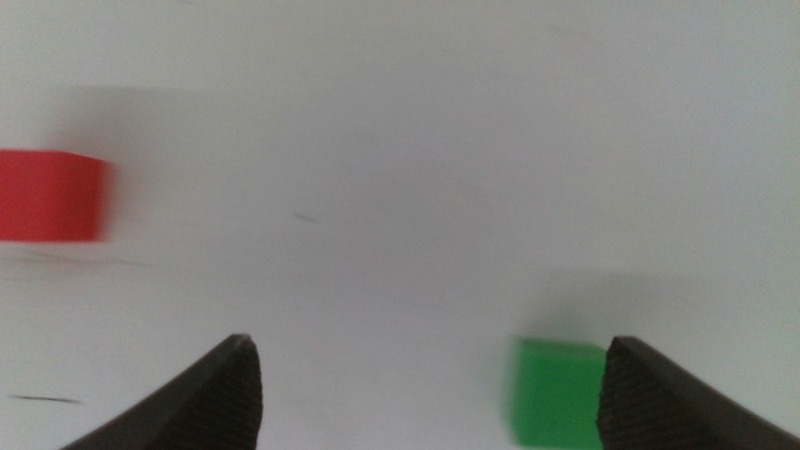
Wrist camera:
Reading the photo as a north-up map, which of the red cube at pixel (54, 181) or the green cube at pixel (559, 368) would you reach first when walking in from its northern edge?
The red cube.
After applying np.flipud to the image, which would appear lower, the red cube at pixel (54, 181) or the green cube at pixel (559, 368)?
The red cube.
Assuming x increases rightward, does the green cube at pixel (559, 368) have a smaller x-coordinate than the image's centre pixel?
No.
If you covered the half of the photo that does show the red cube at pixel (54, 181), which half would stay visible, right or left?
Right.
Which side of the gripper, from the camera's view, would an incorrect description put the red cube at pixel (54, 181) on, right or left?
Right.
